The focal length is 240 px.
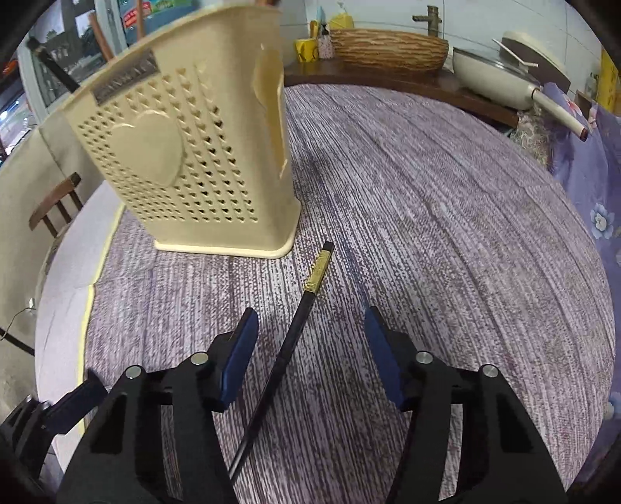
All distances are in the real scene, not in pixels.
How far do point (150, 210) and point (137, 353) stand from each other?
0.351ft

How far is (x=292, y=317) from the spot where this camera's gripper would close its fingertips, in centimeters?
1.8

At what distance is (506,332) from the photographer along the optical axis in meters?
0.114

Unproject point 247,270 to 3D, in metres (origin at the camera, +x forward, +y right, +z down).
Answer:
(0.165, -0.045, 0.014)

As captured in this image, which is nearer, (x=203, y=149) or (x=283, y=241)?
(x=203, y=149)

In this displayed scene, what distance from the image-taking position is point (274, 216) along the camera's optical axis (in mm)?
144

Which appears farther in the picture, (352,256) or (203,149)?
(352,256)

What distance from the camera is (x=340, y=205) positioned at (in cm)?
19.5

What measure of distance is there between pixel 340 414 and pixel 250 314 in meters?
0.071

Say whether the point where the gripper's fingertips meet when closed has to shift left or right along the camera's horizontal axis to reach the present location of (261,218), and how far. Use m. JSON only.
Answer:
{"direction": "left", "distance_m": 0.030}

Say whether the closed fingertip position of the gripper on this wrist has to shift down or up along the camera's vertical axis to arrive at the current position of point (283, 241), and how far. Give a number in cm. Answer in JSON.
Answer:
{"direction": "up", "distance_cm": 4.3}

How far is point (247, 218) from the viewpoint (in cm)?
14.1

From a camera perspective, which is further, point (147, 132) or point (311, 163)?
point (311, 163)

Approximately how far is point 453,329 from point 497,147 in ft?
1.013

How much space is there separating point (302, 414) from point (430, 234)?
153 mm

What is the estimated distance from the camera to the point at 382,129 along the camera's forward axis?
10.95 inches

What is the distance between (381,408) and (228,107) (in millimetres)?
161

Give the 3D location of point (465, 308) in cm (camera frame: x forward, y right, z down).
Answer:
(13.0, 10.1, 3.8)

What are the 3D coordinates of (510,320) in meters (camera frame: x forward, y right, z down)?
(0.118, 0.139, 0.049)

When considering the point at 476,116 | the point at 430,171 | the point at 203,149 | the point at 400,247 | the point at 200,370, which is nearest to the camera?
the point at 200,370

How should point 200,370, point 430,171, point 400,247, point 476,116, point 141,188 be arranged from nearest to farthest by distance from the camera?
1. point 200,370
2. point 141,188
3. point 400,247
4. point 430,171
5. point 476,116

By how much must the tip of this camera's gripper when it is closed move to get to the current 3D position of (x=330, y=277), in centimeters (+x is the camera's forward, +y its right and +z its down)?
(2.7, 1.2, -1.9)

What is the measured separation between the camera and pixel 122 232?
20.8 centimetres

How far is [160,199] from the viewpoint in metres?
0.134

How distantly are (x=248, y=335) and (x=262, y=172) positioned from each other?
0.079m

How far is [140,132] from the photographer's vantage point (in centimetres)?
8.7

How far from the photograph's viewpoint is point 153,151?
99 mm
